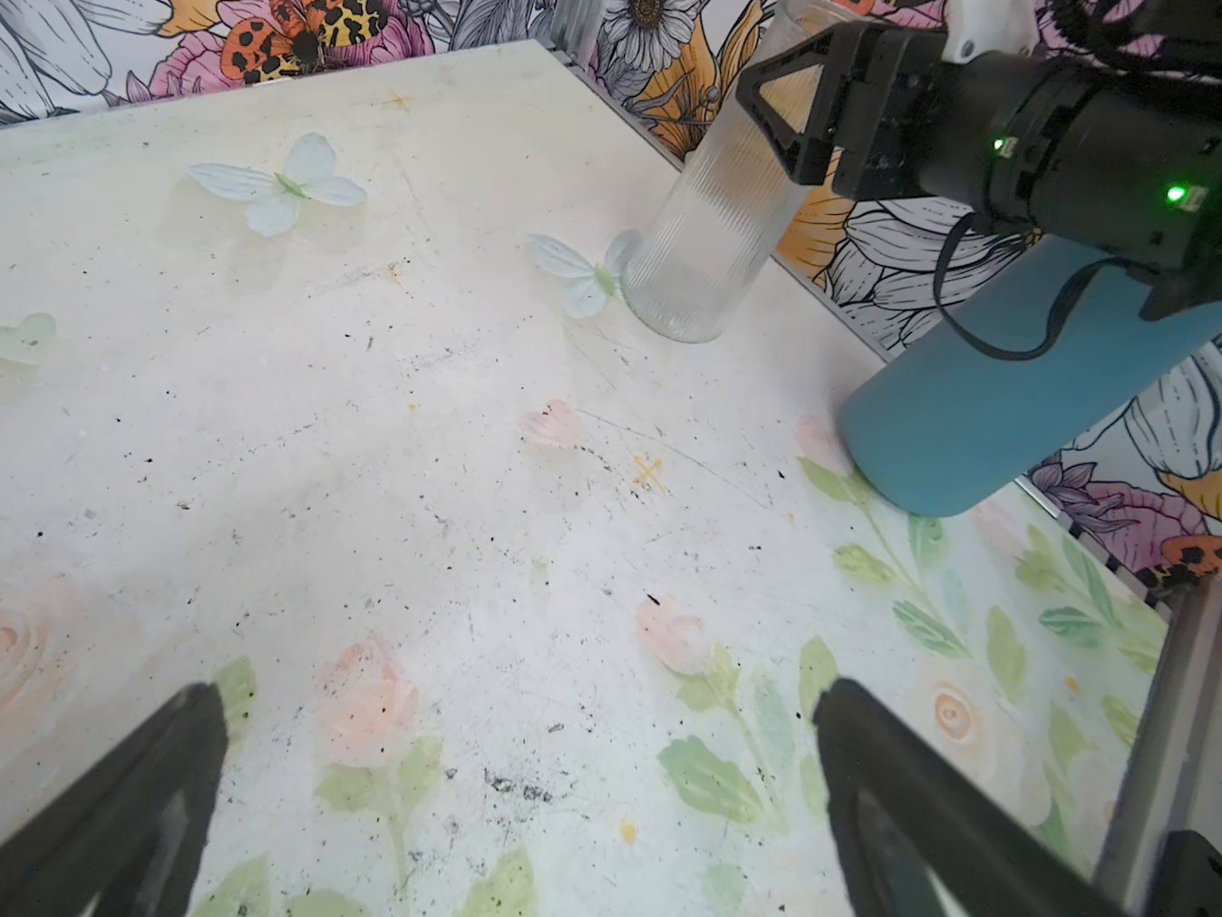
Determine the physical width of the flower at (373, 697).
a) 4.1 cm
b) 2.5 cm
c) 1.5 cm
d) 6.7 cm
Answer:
a)
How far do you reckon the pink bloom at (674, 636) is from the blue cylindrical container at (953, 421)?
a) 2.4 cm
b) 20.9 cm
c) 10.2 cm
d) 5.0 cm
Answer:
b)
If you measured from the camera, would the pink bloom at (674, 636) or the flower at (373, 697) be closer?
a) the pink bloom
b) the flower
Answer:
b)
